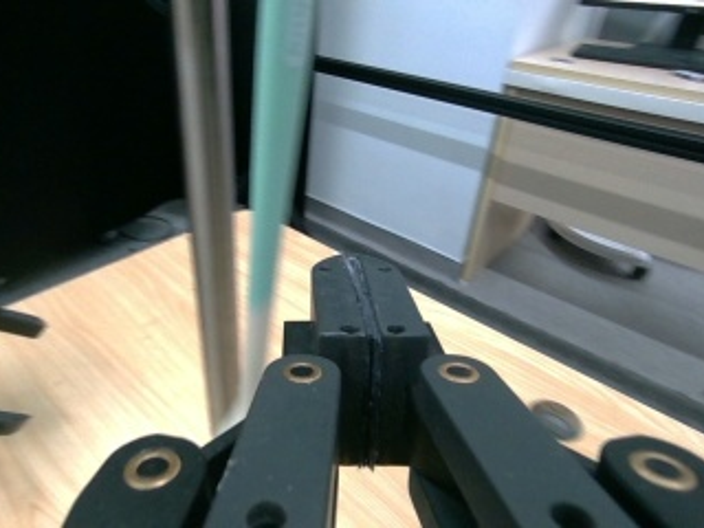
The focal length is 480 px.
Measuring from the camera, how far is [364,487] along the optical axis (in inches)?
15.82

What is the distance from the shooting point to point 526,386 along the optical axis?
1.701ft

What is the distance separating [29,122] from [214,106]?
1200 millimetres

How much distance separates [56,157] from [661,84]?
1498mm

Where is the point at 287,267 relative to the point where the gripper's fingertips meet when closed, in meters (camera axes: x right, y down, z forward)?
(-0.091, -0.002, 0.555)

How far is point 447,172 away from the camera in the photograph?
1604mm

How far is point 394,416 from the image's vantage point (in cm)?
8.3

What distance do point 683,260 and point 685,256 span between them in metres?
0.013

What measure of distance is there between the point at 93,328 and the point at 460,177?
1.287 metres

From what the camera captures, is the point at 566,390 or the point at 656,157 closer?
the point at 566,390

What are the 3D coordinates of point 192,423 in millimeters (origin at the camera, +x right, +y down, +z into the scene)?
(-150, 150, 438)

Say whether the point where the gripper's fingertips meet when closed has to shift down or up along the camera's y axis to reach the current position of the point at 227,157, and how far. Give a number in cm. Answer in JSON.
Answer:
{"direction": "up", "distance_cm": 4.8}

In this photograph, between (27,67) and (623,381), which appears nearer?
(27,67)

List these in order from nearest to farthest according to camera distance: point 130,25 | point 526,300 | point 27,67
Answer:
point 27,67, point 130,25, point 526,300

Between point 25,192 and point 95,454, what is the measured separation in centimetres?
101.1

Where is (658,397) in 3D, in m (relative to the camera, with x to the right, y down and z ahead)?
(0.815, 0.356, 1.348)

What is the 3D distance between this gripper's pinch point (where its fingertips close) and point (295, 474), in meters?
0.064

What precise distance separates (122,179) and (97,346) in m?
1.004

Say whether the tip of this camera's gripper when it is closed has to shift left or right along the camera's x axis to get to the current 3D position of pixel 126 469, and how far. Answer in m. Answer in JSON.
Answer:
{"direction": "left", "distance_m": 0.025}

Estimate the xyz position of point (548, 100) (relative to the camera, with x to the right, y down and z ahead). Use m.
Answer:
(0.525, -0.442, 1.332)

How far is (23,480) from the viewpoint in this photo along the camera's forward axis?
1.220ft

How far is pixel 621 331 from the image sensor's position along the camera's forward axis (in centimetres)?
157.5

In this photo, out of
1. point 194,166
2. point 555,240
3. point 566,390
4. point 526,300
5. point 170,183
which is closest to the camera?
point 194,166

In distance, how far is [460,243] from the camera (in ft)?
5.520

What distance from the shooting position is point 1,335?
50.4 cm

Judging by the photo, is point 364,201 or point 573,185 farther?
point 364,201

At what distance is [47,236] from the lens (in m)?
1.226
